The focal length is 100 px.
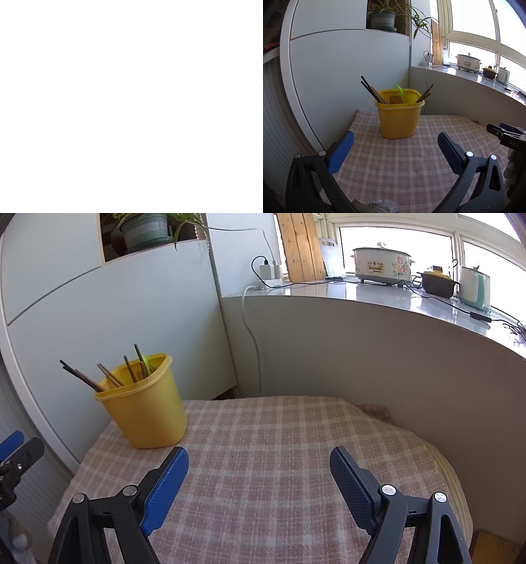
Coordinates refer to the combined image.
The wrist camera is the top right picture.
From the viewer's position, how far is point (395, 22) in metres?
0.51

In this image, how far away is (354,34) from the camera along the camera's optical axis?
30.4 cm

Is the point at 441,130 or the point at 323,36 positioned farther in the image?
the point at 441,130

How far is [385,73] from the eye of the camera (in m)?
0.50

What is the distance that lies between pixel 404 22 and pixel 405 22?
0.042 feet

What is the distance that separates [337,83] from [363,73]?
122mm

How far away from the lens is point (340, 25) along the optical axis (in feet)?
0.81

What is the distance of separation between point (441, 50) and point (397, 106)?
98.3 cm

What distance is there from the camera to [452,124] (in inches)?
15.41

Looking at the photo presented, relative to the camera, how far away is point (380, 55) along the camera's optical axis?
1.445 ft

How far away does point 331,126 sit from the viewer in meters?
0.37

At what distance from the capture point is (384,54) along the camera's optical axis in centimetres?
45.3

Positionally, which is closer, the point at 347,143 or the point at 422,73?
the point at 347,143

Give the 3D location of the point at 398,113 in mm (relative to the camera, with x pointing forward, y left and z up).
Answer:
(273, -10, -27)

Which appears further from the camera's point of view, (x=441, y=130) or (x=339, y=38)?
(x=441, y=130)

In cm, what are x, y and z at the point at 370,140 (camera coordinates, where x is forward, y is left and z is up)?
(32.1, 8.4, -12.7)

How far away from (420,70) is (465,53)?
0.85 meters
